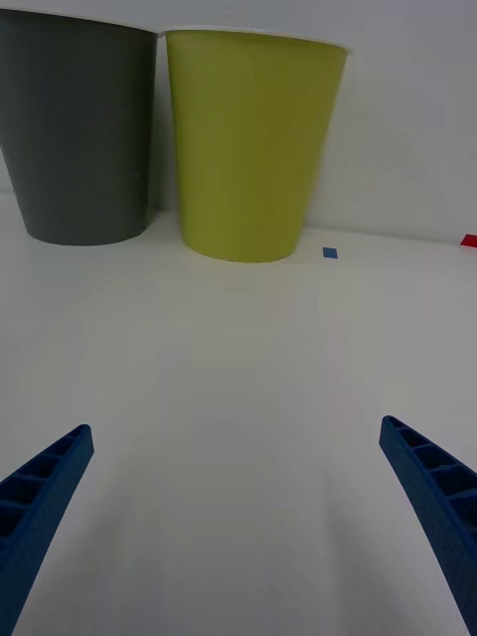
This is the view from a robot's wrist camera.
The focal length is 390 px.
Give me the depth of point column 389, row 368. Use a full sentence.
Relative to the camera, point column 389, row 368 sits at a depth of 32.0 cm.
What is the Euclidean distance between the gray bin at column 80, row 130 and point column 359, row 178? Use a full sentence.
The actual distance between the gray bin at column 80, row 130 and point column 359, row 178 is close to 39.0 cm.
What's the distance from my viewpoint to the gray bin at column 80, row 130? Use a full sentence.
Relative to the camera, the gray bin at column 80, row 130 sits at a depth of 40.2 cm.
